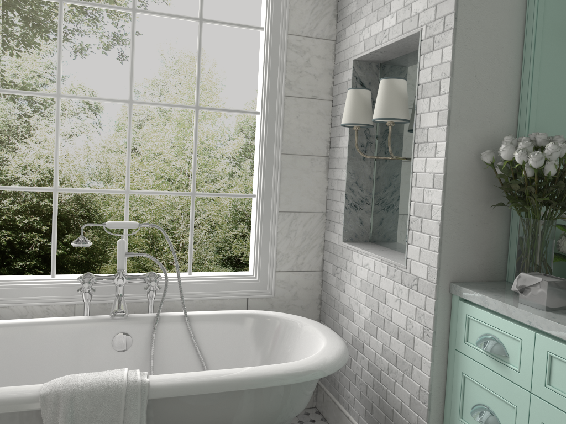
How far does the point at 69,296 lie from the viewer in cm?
275

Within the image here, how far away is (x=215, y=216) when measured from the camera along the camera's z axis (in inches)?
320

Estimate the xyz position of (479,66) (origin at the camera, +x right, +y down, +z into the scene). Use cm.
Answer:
(83, -53, 207)

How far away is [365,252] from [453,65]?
3.59 ft

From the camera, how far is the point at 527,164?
183 cm

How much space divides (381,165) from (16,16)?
6522mm

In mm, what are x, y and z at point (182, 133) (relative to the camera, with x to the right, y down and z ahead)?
(-1616, -937, 7891)

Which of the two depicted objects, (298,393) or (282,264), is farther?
(282,264)

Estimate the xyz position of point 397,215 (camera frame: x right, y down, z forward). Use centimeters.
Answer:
(64, 13, 272)

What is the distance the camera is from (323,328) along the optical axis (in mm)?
2572

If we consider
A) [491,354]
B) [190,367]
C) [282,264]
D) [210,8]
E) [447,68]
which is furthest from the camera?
[210,8]

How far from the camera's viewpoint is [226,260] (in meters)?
8.25

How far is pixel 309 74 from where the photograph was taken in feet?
10.2

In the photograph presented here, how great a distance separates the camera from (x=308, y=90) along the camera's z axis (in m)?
3.12

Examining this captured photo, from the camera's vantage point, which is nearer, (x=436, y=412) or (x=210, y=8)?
(x=436, y=412)

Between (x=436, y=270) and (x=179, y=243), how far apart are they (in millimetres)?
6389

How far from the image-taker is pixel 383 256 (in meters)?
2.52

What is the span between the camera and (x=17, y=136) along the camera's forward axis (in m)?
7.16

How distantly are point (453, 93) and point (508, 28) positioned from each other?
0.40 m

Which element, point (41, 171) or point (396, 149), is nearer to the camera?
point (396, 149)

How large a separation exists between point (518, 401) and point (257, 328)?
1.42m

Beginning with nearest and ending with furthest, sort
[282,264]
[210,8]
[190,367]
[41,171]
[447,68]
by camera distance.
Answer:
1. [447,68]
2. [190,367]
3. [282,264]
4. [41,171]
5. [210,8]

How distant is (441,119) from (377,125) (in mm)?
902
